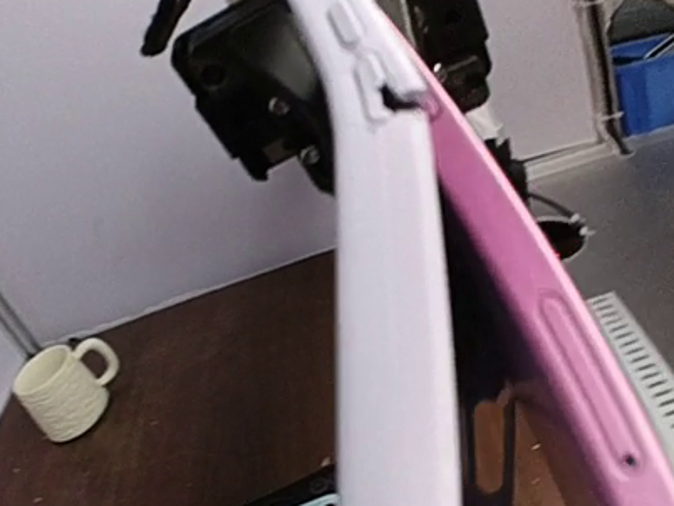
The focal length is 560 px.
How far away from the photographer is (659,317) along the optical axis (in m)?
0.471

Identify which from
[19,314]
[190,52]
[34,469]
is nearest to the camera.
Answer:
[190,52]

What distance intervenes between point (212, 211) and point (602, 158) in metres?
0.572

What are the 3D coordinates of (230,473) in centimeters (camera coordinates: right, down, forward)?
(-10.1, 20.7, 49.7)

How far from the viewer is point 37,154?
751 mm

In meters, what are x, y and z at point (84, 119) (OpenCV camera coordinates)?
(-0.353, -0.195, 0.732)

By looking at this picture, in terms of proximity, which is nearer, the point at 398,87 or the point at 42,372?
the point at 398,87

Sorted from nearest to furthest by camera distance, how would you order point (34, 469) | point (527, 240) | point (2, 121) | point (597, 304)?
point (527, 240) < point (597, 304) < point (34, 469) < point (2, 121)

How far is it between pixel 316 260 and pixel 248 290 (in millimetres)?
101

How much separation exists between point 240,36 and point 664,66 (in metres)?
0.780

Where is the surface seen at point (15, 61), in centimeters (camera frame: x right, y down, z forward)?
(-44.5, -28.1, 68.0)

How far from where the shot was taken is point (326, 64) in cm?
7.5

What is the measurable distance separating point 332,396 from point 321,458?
7.6 cm

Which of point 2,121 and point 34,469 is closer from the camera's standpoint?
point 34,469

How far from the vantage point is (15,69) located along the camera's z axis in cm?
68.6

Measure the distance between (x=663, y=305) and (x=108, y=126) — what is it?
2.361ft

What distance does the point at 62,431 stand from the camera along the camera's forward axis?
60.9 cm

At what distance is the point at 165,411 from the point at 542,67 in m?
0.664

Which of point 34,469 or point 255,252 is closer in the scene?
point 34,469

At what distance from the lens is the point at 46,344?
919mm

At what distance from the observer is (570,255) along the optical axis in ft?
1.933

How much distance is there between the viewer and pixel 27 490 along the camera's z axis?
56.7 centimetres

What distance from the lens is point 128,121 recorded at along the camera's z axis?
0.740 m
